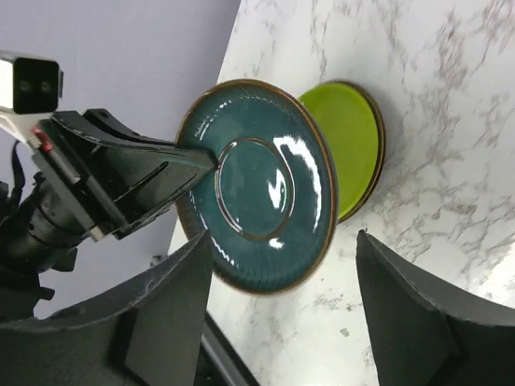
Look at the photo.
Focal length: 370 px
Relative to the hand, does the lime green plate at (345, 111) fall on the left or right? Tell me briefly.
Answer:
Easy: right.
Which way should the end effector shift to line up with the dark teal plate at (267, 206), left or right? Tell me briefly.
Answer:
For the dark teal plate at (267, 206), it's left.
How far is the lime green plate at (345, 111) from me, looking through this camera? Round it. Tell me briefly.
Answer:
37 cm.
Determine the axial distance between the fingertips and the dark teal plate at (267, 206). Round it. Tell me briefly.
Answer:
Around 7 cm forward.
